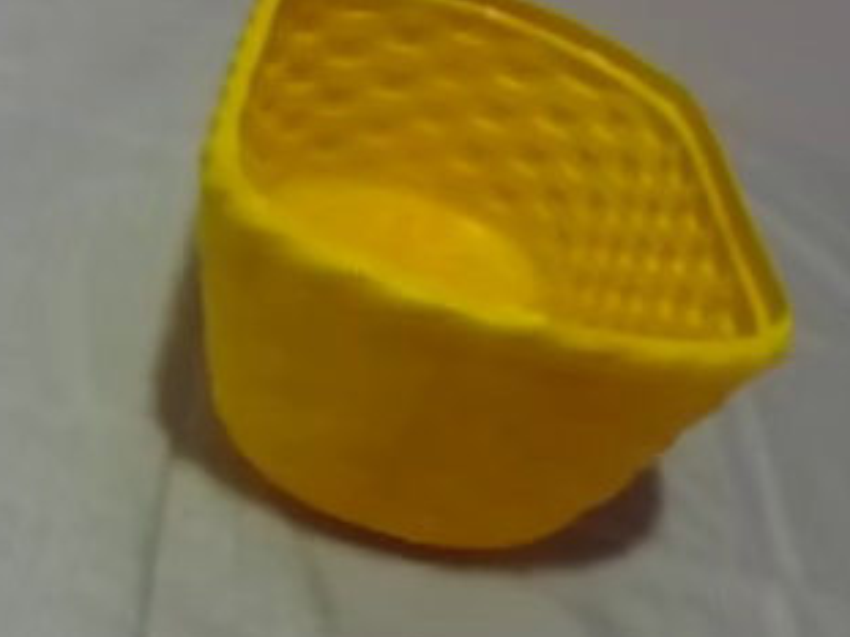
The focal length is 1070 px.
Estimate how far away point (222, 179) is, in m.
0.24
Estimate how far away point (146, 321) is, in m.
0.35
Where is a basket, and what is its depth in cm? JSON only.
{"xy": [455, 302], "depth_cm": 23.9}
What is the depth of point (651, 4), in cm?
58.2
